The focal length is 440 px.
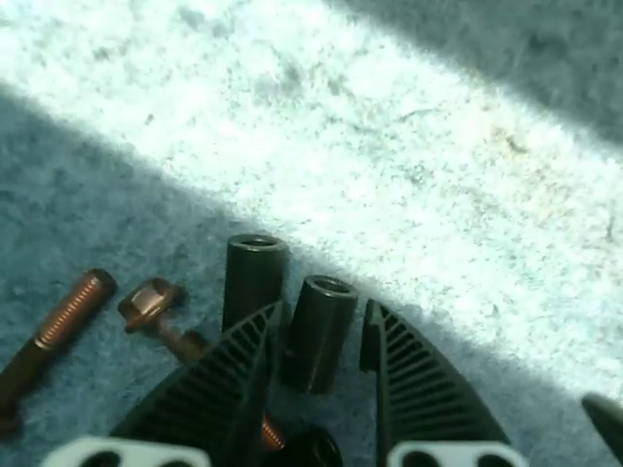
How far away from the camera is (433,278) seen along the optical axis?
14.4 centimetres

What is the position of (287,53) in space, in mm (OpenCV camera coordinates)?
(-10, -54, 131)

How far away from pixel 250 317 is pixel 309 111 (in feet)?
0.211

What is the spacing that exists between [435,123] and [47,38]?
120mm

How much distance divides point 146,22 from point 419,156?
0.091m

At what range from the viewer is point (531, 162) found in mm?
136

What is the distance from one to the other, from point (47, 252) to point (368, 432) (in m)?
0.126

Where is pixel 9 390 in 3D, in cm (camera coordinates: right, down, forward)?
(-10.5, 5.3, 14.7)

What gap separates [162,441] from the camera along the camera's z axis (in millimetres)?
77

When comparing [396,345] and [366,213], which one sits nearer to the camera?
[396,345]

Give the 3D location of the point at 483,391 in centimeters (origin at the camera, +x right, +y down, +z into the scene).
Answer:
(5.5, 5.4, 15.2)

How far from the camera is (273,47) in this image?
131 mm

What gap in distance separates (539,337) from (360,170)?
0.082 metres

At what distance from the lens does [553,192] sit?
0.450 feet

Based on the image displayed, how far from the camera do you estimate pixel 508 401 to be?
153 mm

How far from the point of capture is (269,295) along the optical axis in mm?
135

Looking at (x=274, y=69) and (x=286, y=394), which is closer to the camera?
(x=274, y=69)

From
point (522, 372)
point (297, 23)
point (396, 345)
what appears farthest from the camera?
point (522, 372)

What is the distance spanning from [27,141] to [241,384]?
108 mm

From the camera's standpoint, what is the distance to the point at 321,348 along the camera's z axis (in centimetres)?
13.4

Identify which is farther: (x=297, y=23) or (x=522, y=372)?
(x=522, y=372)

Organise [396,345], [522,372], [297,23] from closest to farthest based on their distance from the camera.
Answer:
[396,345] < [297,23] < [522,372]

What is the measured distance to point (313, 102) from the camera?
13.4 cm
